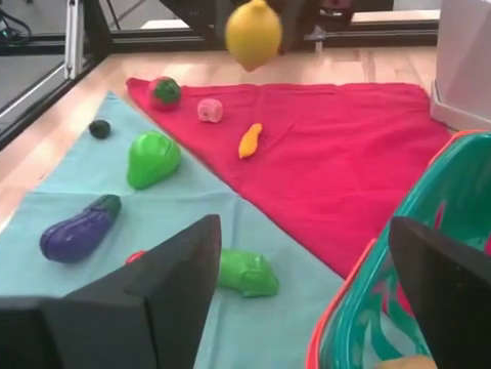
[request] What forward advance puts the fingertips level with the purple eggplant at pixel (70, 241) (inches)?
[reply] roughly 5.3 in
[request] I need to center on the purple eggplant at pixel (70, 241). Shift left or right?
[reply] left
